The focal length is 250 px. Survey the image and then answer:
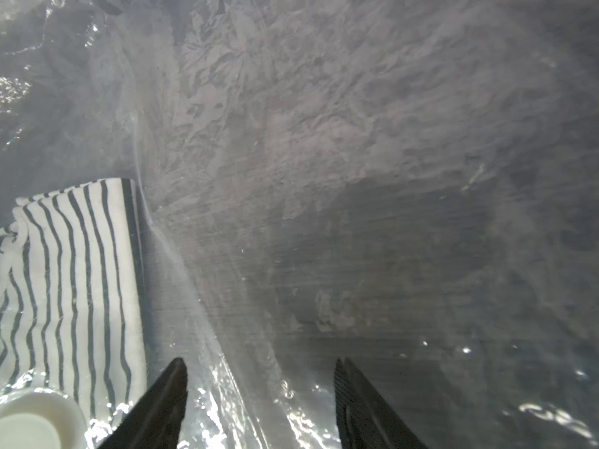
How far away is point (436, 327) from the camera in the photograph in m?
0.102

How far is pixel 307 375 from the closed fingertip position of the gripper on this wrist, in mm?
27

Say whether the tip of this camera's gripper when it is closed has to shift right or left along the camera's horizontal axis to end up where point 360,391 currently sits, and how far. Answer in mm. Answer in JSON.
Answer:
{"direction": "right", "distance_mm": 29}

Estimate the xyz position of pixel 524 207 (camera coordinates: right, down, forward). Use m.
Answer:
(0.078, -0.006, 0.100)

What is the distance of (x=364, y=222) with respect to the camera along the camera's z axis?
0.380 feet

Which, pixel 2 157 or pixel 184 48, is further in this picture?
pixel 2 157

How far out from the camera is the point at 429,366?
10.1cm

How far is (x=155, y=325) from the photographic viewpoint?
143 millimetres

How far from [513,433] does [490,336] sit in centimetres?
2.8

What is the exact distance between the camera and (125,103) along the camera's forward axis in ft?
0.586

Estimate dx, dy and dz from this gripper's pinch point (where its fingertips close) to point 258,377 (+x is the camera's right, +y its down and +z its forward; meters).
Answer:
(-0.009, 0.019, 0.027)

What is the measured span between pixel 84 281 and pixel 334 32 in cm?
21.1

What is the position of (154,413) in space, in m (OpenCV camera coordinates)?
(-0.039, 0.047, 0.062)

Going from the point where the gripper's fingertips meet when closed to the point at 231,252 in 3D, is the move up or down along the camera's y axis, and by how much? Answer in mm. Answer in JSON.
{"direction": "up", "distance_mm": 37}

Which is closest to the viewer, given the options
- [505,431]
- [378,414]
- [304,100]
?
[378,414]

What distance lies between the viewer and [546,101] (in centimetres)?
10.2

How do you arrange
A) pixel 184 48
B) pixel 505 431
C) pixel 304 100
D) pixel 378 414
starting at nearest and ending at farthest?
pixel 378 414, pixel 505 431, pixel 304 100, pixel 184 48

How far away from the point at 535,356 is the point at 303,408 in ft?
0.281

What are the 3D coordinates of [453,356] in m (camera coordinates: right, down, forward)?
(0.055, 0.045, 0.100)

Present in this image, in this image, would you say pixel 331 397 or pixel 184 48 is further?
pixel 184 48

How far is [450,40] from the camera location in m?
0.115

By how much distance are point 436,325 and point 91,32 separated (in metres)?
0.329

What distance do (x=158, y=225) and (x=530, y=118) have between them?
0.185 meters

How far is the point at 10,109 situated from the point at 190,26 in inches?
10.00

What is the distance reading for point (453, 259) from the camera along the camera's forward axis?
0.104 meters

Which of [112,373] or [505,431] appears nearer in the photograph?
[505,431]

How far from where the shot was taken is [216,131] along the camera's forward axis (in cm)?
14.8
